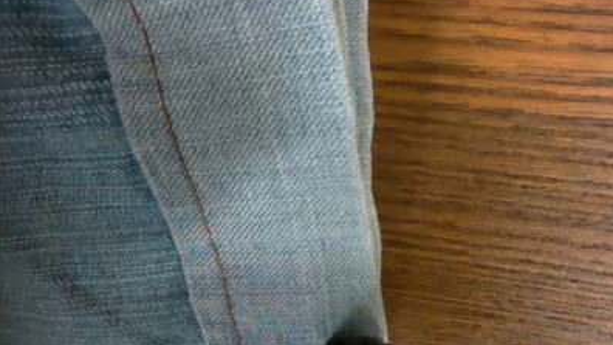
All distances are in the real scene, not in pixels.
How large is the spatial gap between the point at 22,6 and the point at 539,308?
0.109 metres

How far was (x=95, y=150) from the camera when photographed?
10.1cm

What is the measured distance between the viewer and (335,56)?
3.22 inches

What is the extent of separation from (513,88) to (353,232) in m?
0.037

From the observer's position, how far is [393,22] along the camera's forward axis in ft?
0.282

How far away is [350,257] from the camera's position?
0.091 metres

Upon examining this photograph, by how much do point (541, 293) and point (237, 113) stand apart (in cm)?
6.4

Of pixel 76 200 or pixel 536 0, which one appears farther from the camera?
pixel 76 200

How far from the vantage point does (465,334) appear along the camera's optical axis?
9.4 centimetres

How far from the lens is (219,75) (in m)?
0.087

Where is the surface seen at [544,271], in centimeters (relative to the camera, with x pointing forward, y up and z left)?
(8.7, -1.8, -4.4)

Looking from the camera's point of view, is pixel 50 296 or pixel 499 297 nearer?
pixel 499 297

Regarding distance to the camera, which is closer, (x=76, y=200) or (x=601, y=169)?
(x=601, y=169)

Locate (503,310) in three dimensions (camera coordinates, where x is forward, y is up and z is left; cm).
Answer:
(9.1, -2.6, -3.7)

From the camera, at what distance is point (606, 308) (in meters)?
0.085

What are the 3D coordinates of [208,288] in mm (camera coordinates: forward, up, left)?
(101, -23, 19)

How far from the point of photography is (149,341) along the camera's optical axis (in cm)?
11.0

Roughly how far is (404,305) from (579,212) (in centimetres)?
3.7

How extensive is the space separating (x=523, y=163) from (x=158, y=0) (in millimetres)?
67

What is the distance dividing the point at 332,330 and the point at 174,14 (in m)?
0.063

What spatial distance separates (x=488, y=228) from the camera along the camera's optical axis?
0.088 meters
